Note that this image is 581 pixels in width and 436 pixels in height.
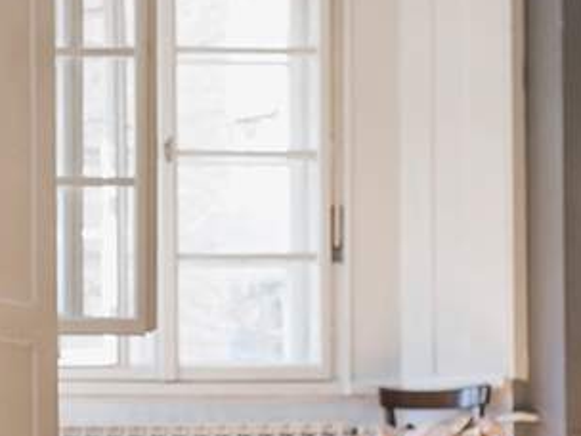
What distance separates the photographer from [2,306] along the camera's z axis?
5.16 m

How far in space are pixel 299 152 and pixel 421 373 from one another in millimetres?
920

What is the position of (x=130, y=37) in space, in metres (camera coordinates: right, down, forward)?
(-0.44, -0.50, 6.26)

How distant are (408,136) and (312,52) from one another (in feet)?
1.53

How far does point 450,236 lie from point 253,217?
719 mm

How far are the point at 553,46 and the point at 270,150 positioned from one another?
112 cm

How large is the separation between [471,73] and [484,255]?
2.13ft

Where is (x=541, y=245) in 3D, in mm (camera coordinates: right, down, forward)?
(872, 97, 7889)

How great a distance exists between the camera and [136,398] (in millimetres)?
8133

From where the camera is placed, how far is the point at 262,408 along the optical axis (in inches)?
325

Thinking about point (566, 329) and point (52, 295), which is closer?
point (52, 295)

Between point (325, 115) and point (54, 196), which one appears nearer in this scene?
point (54, 196)

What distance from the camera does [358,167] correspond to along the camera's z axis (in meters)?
8.30

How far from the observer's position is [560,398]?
7.74 metres

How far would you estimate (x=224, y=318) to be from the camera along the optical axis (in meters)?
8.22

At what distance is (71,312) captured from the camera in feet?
19.8

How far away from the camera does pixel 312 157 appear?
325 inches

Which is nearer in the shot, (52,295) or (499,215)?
(52,295)

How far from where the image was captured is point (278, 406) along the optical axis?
8247 mm

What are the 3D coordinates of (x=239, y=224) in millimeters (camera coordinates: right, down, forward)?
(-185, 24, 8223)

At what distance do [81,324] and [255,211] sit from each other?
2300 millimetres
